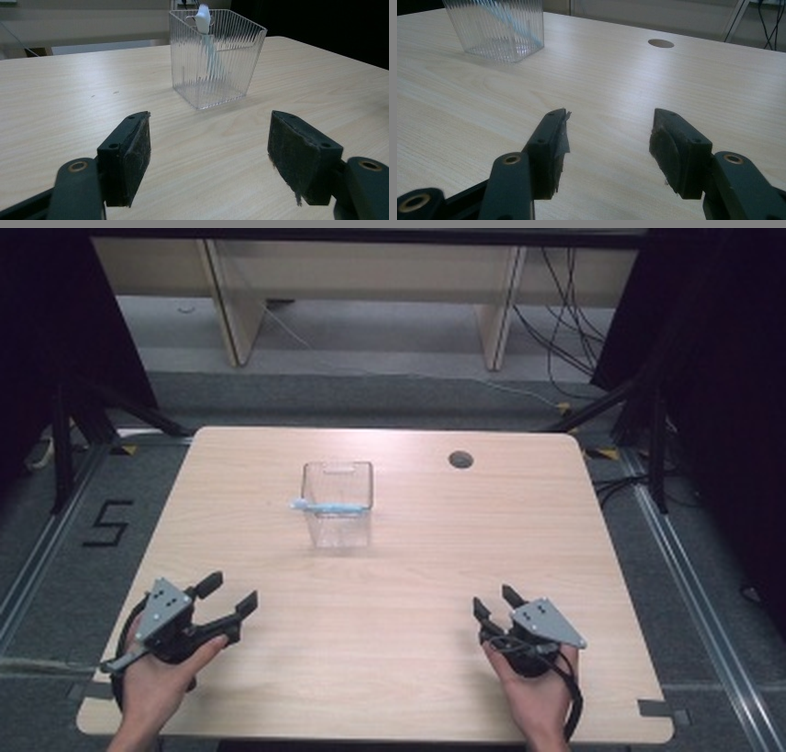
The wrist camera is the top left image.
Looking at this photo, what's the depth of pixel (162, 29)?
160.4 centimetres

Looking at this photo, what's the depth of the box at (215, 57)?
24.5 centimetres

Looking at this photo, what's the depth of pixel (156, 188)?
17.8 centimetres

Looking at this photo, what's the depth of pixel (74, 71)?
35.9 centimetres

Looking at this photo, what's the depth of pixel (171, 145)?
22.2 centimetres

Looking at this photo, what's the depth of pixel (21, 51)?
124.1 centimetres

